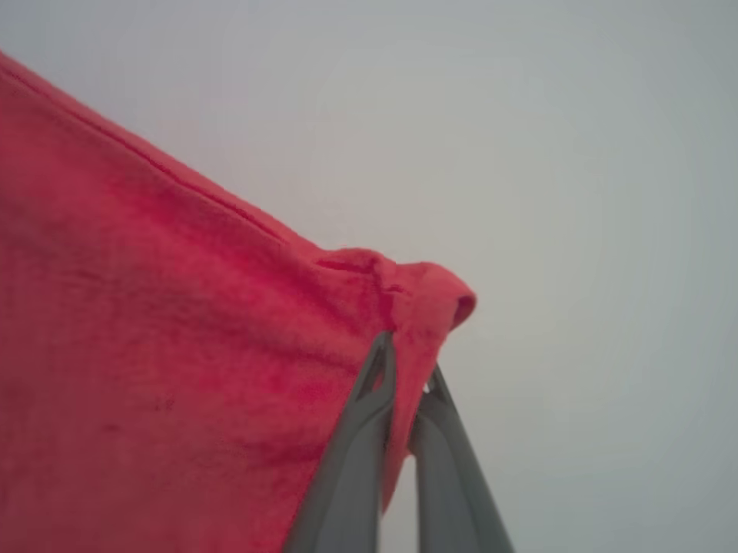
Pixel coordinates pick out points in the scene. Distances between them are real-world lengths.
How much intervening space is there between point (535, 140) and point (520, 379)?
0.196 m

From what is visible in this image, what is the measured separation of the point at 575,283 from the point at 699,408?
14.0 cm

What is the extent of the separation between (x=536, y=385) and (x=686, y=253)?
16.3 centimetres

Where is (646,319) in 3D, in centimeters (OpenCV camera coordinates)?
(22.4, 3.5, 28.9)

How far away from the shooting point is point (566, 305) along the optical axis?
29.7 centimetres

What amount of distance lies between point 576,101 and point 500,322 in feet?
0.636

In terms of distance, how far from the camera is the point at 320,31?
30.9cm

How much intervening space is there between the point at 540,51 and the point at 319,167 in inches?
8.24

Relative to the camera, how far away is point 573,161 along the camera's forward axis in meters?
0.299

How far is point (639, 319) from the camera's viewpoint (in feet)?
0.952

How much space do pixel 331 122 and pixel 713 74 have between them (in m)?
0.327

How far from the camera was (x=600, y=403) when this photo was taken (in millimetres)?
287

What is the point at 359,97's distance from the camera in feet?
1.004

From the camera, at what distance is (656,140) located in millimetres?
294

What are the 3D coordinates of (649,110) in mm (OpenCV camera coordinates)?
(234, -139, 296)

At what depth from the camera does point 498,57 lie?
307 mm

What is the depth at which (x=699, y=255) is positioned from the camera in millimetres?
287

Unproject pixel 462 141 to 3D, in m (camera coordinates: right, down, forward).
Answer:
(0.076, -0.110, 0.305)
